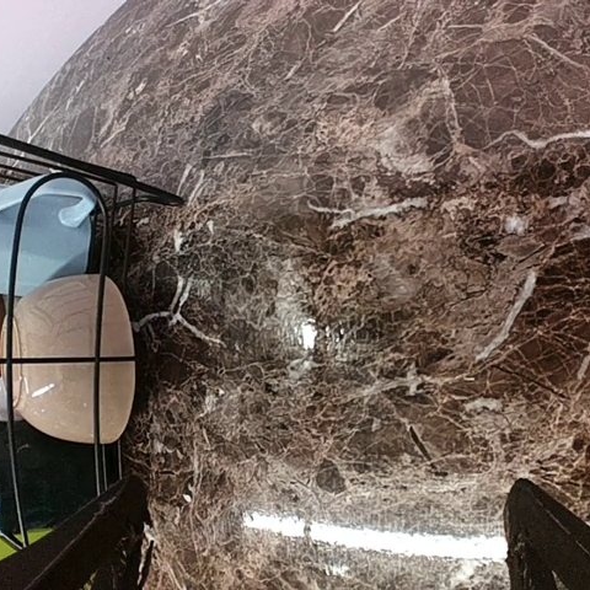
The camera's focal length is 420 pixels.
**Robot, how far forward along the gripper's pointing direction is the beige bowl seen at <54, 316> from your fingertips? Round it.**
about 12 cm

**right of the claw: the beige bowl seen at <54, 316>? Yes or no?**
no

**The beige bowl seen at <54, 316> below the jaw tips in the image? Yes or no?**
no

